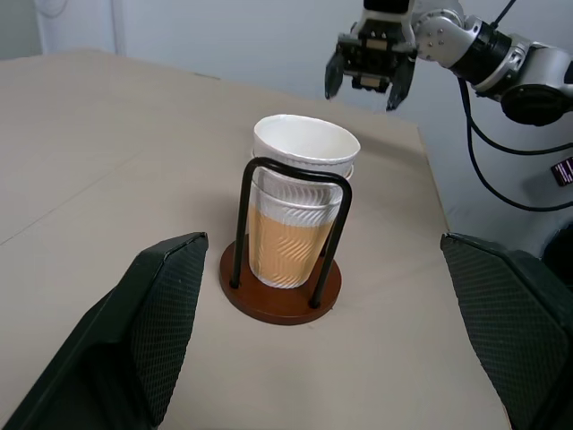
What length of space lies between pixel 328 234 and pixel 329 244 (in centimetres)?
2.1

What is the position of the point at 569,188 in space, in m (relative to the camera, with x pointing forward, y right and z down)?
(0.867, 0.705, -0.070)

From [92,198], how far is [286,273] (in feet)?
0.73

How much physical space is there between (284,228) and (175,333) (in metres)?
0.16

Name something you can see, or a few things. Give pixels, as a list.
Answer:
- wire cup holder (282, 288)

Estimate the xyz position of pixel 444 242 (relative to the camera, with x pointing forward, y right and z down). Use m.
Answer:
(0.104, 0.047, 0.008)

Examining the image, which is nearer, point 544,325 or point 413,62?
point 544,325

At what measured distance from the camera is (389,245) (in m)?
0.37

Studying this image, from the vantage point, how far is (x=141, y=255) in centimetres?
7.8

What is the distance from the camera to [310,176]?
0.671 feet

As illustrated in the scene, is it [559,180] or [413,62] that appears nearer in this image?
[413,62]

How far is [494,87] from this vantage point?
398 millimetres

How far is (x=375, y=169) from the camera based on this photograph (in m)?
0.51

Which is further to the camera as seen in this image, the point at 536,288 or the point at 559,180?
the point at 559,180

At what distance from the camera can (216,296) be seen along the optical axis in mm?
282

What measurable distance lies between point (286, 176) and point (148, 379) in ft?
0.50

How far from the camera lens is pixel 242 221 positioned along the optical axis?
242 millimetres

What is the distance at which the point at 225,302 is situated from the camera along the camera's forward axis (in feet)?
0.91
